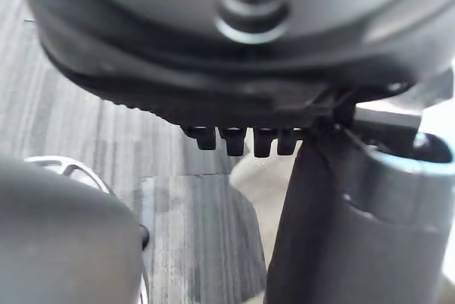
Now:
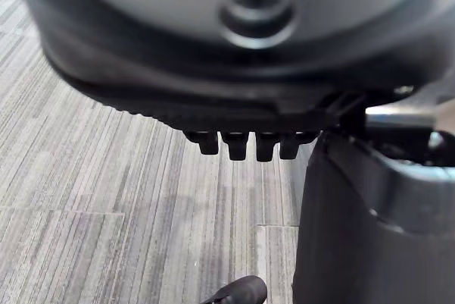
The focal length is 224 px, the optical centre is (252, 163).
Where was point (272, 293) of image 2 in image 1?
[157, 236]
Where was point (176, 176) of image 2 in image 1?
[43, 135]
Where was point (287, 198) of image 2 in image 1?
[177, 149]
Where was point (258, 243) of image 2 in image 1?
[143, 194]
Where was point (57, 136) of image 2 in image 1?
out of view
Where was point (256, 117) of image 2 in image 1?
on the gripper
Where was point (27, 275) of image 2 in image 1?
out of view
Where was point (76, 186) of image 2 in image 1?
out of view
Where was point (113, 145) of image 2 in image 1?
out of view
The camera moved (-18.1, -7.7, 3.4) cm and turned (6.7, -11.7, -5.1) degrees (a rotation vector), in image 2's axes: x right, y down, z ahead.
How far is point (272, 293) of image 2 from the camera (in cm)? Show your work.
Same point in image 1: (157, 236)
Lens distortion: small
With the camera's turn undone = (157, 236) rotated by (-6.7, 11.7, 5.1) degrees = (198, 254)
Shift in x = 198 − 272 = -74 px
Pixels from centre = 198 − 252 = -54 px
Depth = (focal length × move right − pixels from centre × move ahead) ÷ shift = (224 × (-18.1) − (-54) × 3.4) ÷ (-74) = (-4054.4 − (-183.6)) ÷ (-74) = -3870.8 ÷ (-74) = 52.3 cm
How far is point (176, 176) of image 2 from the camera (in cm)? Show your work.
Same point in image 1: (43, 135)
Lens distortion: small
With the camera's turn undone = (43, 135) rotated by (-6.7, 11.7, 5.1) degrees = (119, 150)
Shift in x = 119 − 176 = -57 px
Pixels from centre = 119 − 252 = -133 px
Depth = (focal length × move right − pixels from centre × move ahead) ÷ shift = (224 × (-18.1) − (-133) × 3.4) ÷ (-57) = (-4054.4 − (-452.2)) ÷ (-57) = -3602.2 ÷ (-57) = 63.2 cm
